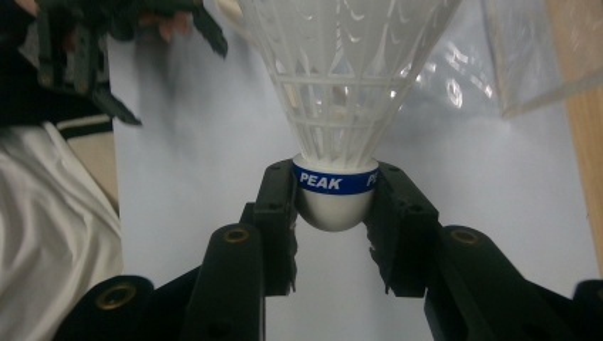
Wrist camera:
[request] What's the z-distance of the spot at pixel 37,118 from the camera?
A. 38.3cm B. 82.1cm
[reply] A
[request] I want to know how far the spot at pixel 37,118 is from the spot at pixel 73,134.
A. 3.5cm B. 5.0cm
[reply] B
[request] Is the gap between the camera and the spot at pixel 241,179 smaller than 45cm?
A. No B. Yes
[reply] B
